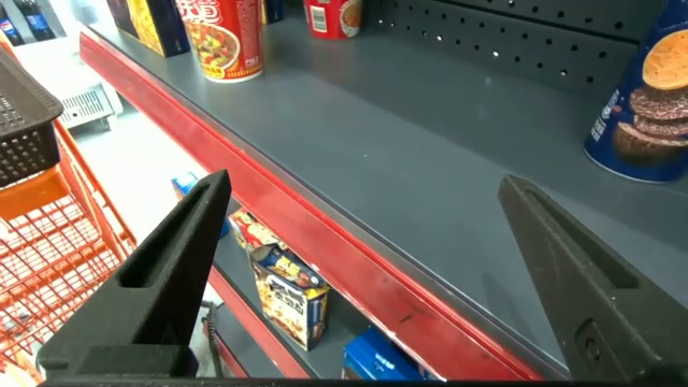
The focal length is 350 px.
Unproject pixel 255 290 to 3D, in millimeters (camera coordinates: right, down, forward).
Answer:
(-160, 182, 645)

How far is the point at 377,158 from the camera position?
0.298 m

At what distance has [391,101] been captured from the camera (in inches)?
14.29

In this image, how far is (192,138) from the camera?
0.368m

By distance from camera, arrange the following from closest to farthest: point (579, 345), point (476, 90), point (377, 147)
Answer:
point (579, 345)
point (377, 147)
point (476, 90)

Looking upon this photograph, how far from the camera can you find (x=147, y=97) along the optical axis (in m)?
0.419

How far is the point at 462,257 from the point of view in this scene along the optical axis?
9.07 inches

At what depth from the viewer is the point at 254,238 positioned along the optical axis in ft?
2.070

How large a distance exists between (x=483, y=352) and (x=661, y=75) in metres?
0.219

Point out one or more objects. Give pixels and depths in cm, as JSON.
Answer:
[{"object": "blue canister", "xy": [645, 102], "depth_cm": 25.4}]

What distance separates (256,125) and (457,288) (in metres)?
0.224

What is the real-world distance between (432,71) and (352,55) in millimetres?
104

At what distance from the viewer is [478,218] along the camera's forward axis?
253 millimetres

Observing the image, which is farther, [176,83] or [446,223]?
[176,83]

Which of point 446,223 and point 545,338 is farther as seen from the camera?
point 446,223

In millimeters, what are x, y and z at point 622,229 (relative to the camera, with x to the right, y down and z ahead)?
(197, 28, 250)

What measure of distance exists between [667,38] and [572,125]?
0.382ft

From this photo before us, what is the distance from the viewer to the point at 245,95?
372 millimetres
